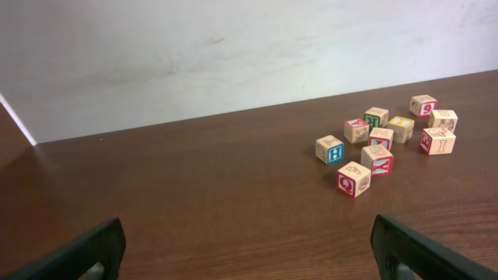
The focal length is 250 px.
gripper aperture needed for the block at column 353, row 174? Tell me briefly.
Best guess: 4.6 cm.

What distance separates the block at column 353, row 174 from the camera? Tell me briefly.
It's roughly 32.2 cm from the lens.

